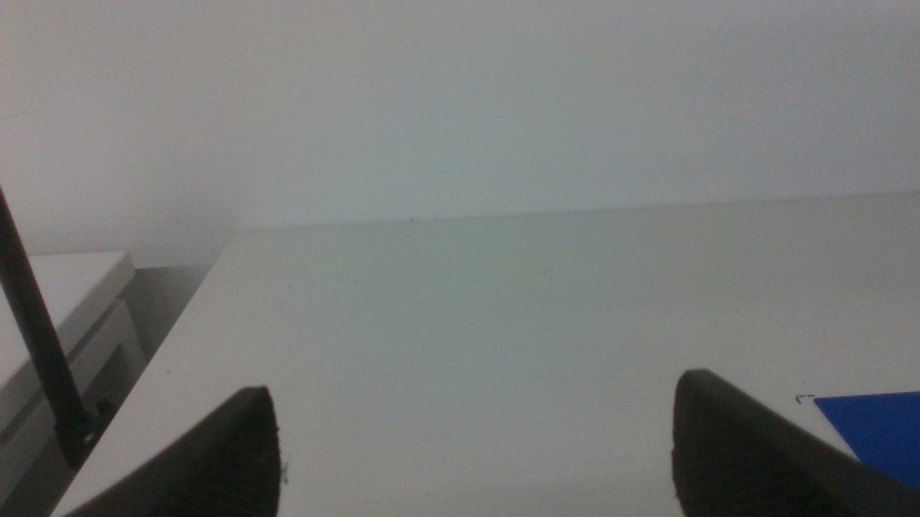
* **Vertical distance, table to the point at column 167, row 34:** 19.6 cm
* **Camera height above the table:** 25.3 cm
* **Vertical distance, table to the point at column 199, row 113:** 12.5 cm
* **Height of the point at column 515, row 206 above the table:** 1.7 cm
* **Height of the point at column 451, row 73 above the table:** 14.9 cm
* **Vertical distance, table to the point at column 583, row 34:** 17.6 cm
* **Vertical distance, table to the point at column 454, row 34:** 18.3 cm
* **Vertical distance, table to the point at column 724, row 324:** 0.0 cm
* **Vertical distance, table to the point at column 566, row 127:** 9.3 cm
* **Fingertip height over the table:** 17.3 cm
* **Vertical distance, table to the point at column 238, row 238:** 0.0 cm
